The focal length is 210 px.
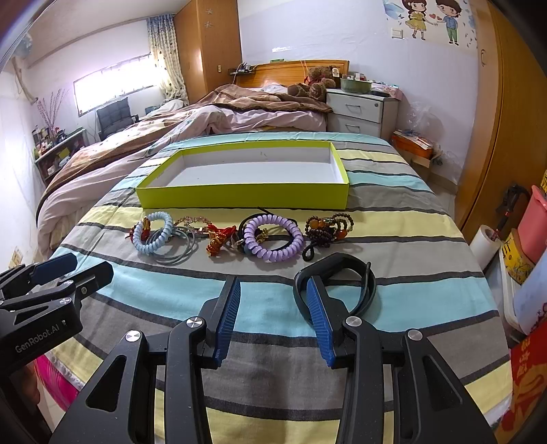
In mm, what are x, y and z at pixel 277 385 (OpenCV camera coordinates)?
(3, 94, 102)

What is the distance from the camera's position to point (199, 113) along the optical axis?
2.540 feet

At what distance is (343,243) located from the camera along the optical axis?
0.193 metres

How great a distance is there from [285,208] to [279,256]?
8.2 cm

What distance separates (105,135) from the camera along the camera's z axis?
1746 millimetres

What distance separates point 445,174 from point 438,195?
0.203m

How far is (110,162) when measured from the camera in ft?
2.147

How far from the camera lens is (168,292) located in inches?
6.31

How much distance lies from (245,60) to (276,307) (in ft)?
9.368

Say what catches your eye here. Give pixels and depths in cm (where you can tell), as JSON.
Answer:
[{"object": "brown bead bracelet", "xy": [328, 229]}, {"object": "light blue coil ring", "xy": [137, 236]}, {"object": "purple coil ring", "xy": [274, 256]}, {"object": "black band", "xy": [362, 273]}, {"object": "empty lime-green box", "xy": [239, 198], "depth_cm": 23.9}, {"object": "white nightstand", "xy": [359, 113], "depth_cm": 106.7}]

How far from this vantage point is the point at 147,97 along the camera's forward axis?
209.2 centimetres

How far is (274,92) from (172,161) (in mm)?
1641

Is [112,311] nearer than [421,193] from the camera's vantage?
Yes

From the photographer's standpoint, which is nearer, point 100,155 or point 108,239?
point 108,239

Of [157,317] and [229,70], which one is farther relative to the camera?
[229,70]

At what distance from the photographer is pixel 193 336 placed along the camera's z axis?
69 mm

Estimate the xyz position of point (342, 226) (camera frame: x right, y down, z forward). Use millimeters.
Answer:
(70, -3, 202)

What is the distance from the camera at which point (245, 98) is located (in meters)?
1.222
